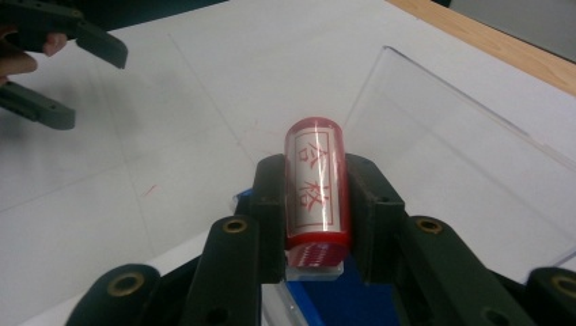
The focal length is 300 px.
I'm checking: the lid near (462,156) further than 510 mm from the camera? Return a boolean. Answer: False
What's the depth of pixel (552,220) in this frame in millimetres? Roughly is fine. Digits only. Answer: 203
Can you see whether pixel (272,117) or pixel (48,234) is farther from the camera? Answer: pixel (272,117)
